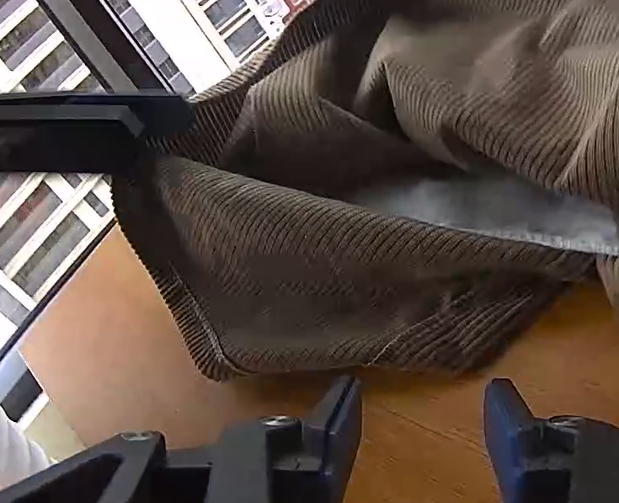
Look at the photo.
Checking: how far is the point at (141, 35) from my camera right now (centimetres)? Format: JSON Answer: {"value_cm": 106.6}
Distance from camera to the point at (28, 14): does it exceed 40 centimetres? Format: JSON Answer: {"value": true}
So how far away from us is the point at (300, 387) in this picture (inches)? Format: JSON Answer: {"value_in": 9.4}
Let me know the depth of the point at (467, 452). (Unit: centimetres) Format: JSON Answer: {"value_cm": 17.9}
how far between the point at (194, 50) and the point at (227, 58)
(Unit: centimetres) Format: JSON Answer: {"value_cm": 7.4}
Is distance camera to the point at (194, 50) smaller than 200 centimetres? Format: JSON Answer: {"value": true}
